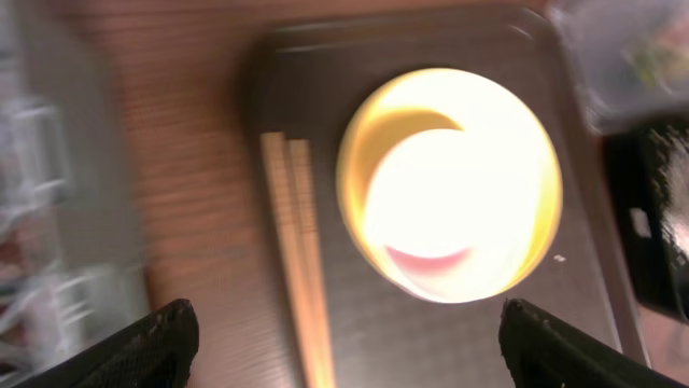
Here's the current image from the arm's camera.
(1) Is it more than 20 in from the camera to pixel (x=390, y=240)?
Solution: Nope.
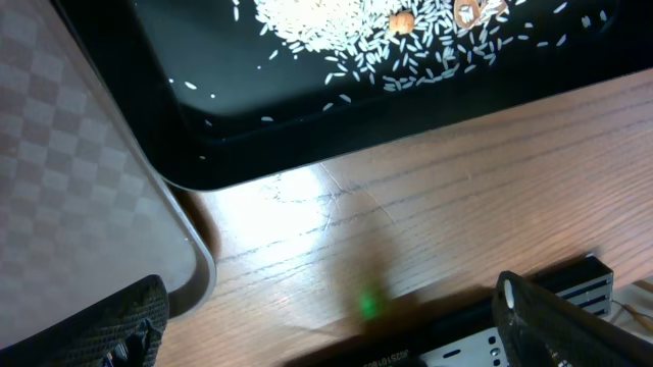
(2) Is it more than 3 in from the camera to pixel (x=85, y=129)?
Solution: Yep.
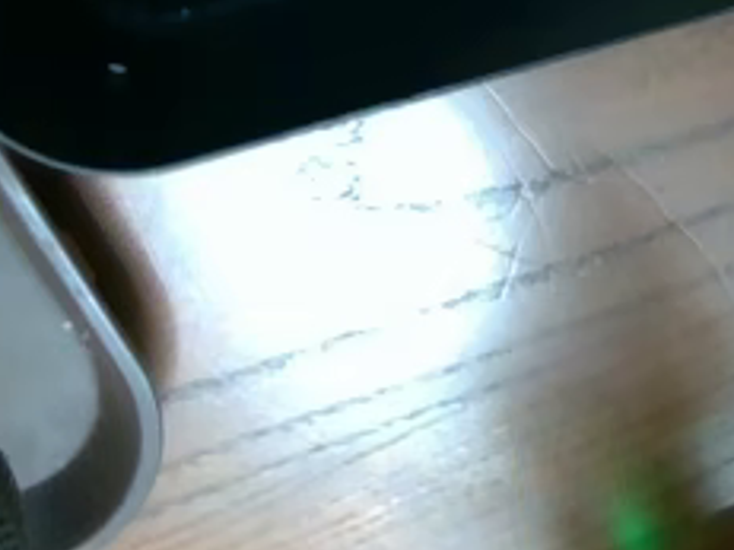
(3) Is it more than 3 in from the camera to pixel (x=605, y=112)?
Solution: Yep.
